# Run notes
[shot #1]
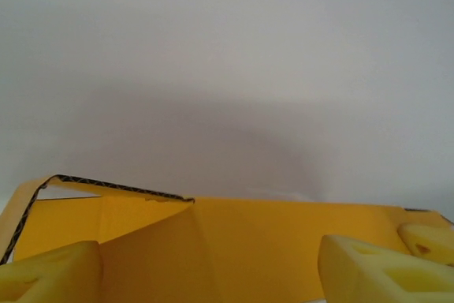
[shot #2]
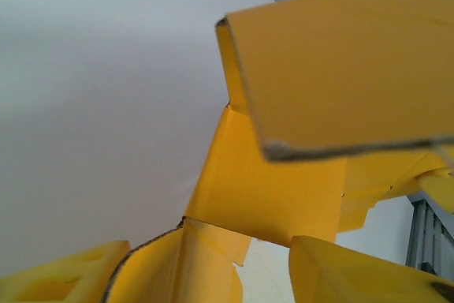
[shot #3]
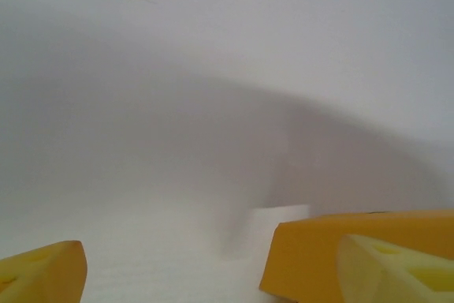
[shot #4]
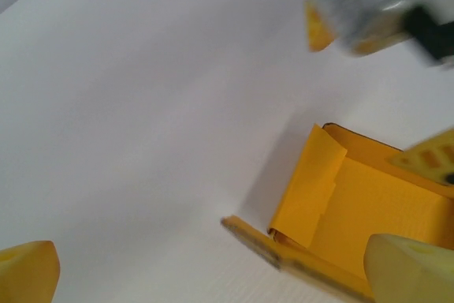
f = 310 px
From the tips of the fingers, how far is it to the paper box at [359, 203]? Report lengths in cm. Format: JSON {"answer_cm": 23.7}
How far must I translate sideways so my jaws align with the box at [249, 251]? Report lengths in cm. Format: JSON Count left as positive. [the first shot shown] {"left_cm": -1.6}
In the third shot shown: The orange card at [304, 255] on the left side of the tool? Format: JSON {"answer": false}
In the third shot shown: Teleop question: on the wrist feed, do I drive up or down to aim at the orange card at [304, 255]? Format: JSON {"answer": "down"}
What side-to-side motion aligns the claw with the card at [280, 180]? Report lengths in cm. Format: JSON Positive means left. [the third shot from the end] {"left_cm": -2.5}
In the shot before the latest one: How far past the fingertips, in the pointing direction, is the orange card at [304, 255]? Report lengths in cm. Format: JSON {"answer_cm": 5.7}
